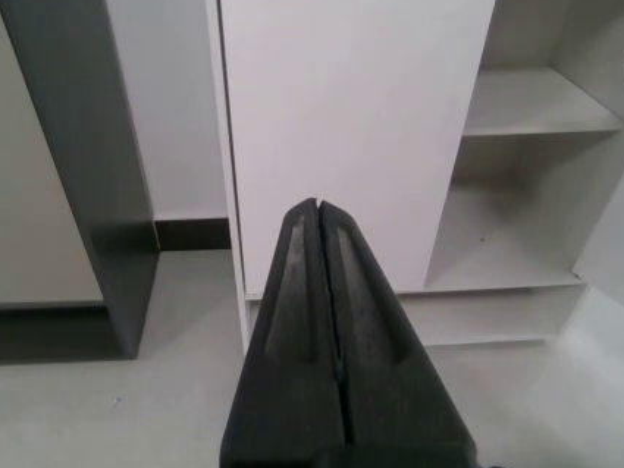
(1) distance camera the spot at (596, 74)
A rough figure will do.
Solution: 56 centimeters
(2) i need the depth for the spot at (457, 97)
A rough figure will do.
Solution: 42 centimeters
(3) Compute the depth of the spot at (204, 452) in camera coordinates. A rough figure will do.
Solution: 55 centimeters
